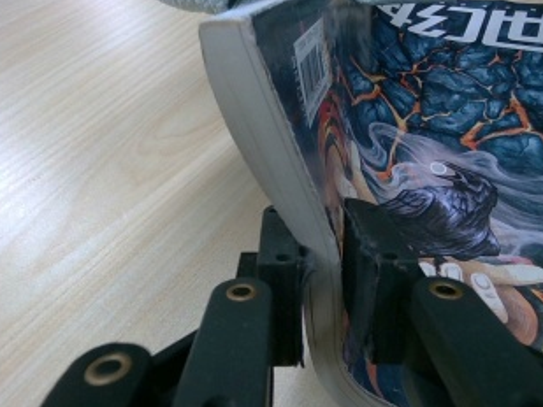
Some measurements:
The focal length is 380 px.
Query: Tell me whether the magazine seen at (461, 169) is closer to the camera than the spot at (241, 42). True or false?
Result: False.
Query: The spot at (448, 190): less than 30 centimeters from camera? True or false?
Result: True.
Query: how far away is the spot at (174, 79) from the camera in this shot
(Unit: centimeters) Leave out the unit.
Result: 24.2
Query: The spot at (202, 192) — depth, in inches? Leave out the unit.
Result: 7.1
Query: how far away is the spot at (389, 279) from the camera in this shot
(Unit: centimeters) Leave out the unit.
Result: 7.1
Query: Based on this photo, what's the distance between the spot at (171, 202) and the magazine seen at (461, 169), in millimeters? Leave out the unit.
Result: 130
